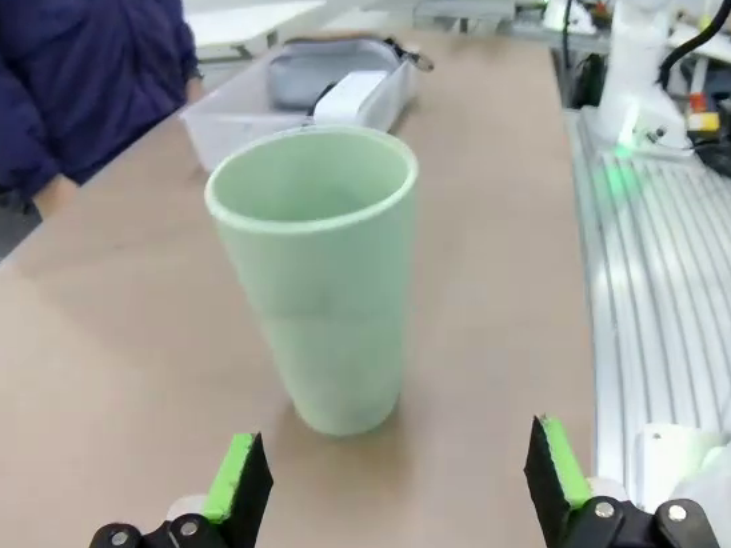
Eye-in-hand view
(1) What distance is pixel (x=503, y=407) from the camera at in cm? Reply in plain English.
Solution: 28.0 centimeters or so.
(2) From this vantage point, how far off is pixel (x=486, y=524) in cm? Reply in plain English.
Solution: Approximately 22.5 centimeters.
(3) Pixel (x=595, y=182) from pixel (x=503, y=407), distance in cm? Reply in plain English.
Solution: Straight line: 61.0 centimeters.
(4) dist pixel (x=43, y=184) to pixel (x=426, y=168) in cm? Reply in plain English.
Solution: 56.3 centimeters or so.
(5) Pixel (x=426, y=168) or pixel (x=668, y=188), farther from camera? Reply in plain English.
Solution: The more distant is pixel (x=668, y=188).
(6) depth check: pixel (x=111, y=424) beyond pixel (x=43, y=184)?
Solution: No
(7) Work out how far pixel (x=595, y=182) is from the camera's viewpoint. Use cm. Reply in plain English.
Solution: It's 74.9 centimeters away.
(8) Please estimate how far pixel (x=111, y=424) lies from pixel (x=486, y=524). Use cm. Reply in plain English.
Solution: Somewhere around 24.7 centimeters.
